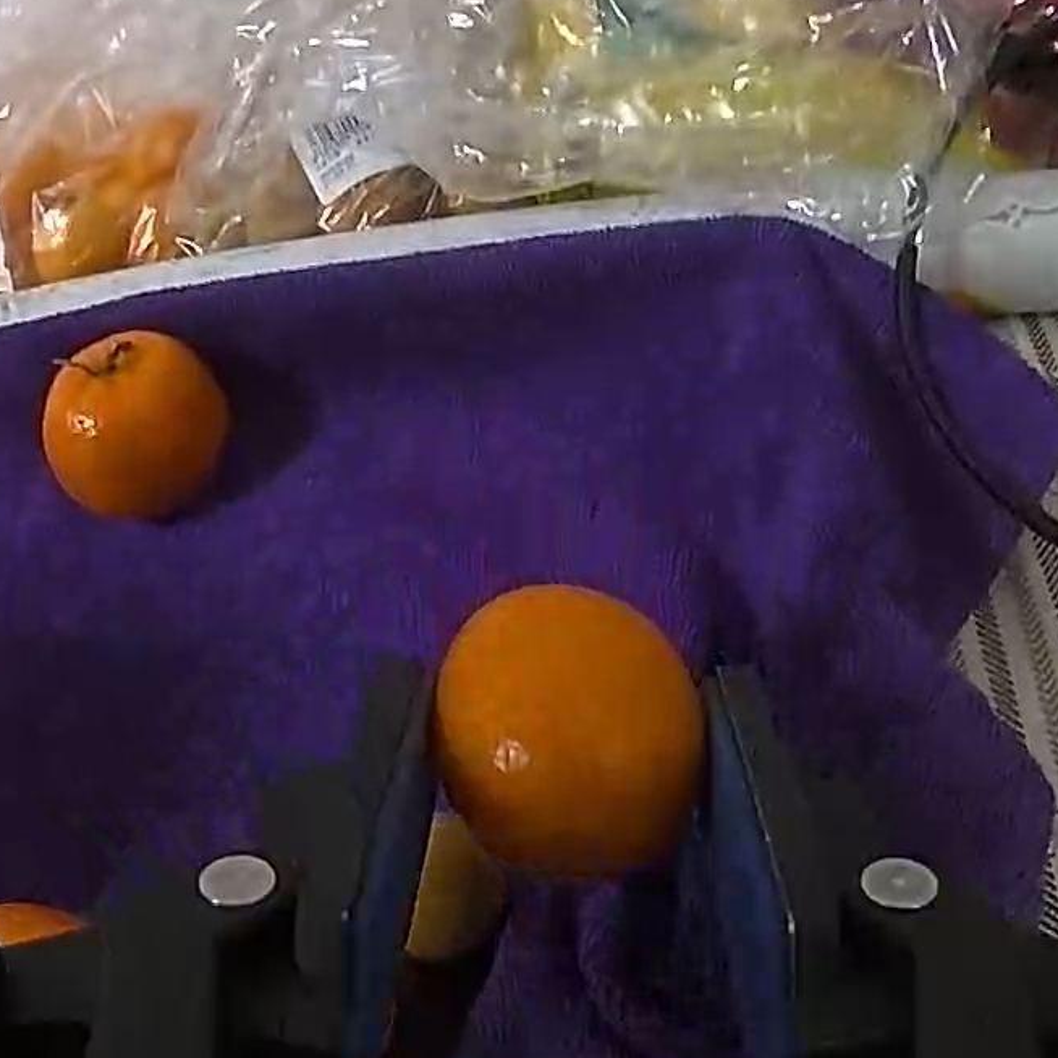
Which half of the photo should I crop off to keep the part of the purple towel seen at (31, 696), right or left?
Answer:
Right
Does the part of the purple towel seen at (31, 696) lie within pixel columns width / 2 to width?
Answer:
No
